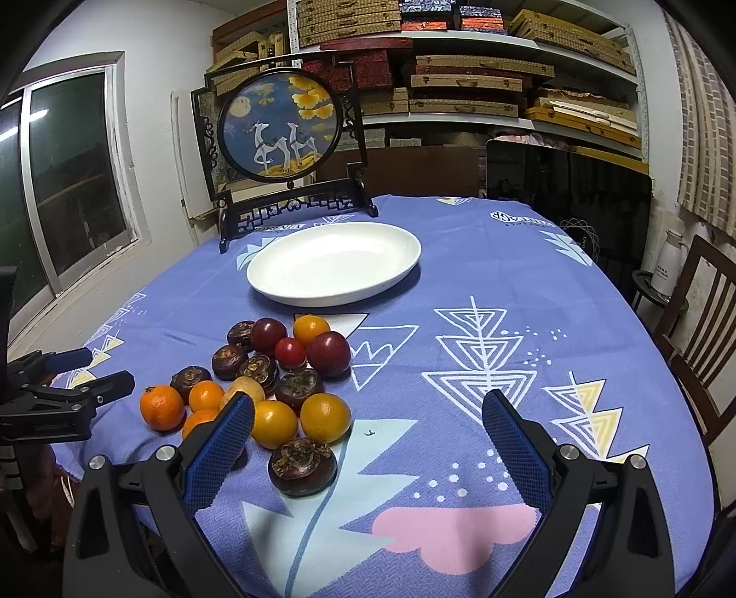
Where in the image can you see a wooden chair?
(704, 322)

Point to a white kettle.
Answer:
[669,267]

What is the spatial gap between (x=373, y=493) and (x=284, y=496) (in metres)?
0.059

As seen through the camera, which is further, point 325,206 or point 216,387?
point 325,206

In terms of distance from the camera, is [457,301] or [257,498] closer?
[257,498]

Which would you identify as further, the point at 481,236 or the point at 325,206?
the point at 325,206

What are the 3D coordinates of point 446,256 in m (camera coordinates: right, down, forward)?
(0.123, -0.091, 0.437)

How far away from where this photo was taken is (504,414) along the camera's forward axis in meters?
0.088

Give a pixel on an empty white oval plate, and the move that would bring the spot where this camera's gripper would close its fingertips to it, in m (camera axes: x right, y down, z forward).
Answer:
(335, 263), offset (-0.056, -0.114, 0.306)

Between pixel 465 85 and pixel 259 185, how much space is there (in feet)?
3.949

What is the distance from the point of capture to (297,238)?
19.16 inches

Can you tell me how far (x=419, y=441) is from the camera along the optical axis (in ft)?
0.614

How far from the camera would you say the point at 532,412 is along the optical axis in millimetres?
190

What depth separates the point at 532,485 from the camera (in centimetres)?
6.3

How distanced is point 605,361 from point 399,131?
1.407m

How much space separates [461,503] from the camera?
0.140 meters

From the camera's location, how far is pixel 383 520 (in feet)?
0.438

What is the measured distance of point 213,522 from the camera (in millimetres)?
126

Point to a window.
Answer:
[69,175]

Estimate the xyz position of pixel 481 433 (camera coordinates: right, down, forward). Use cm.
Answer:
(8.2, 8.9, 18.5)

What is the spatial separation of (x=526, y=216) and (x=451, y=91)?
92.6cm
